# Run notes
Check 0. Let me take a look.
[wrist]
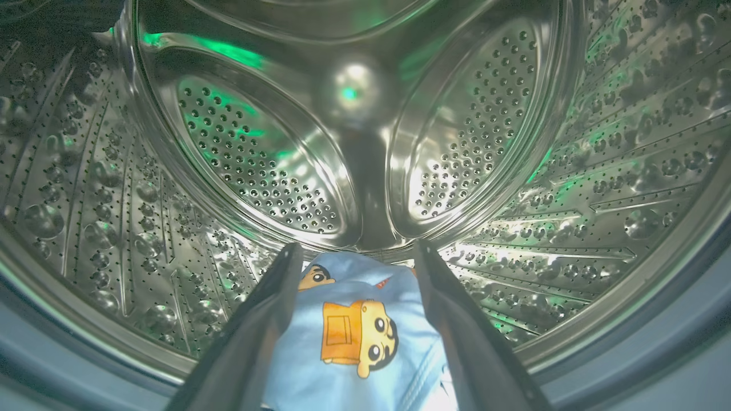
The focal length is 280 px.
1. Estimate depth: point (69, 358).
~12.0 centimetres
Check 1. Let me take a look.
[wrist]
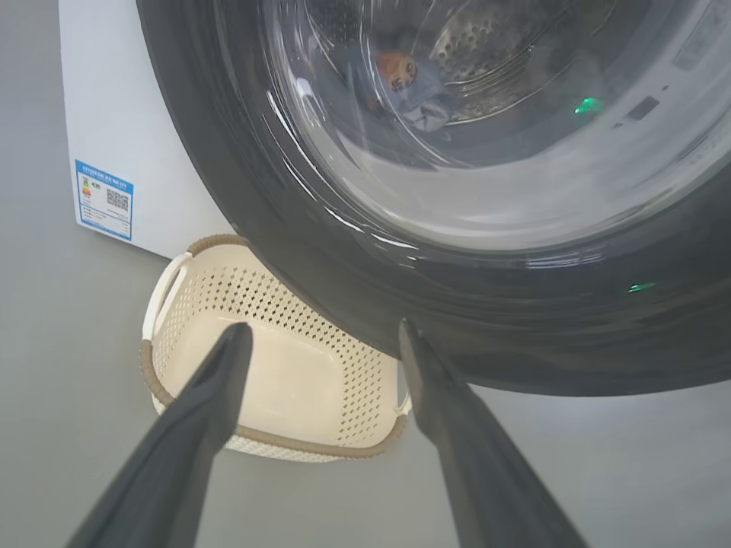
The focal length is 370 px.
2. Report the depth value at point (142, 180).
~39.9 centimetres
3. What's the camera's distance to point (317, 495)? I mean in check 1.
~44.4 centimetres
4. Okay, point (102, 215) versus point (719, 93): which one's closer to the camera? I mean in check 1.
point (719, 93)
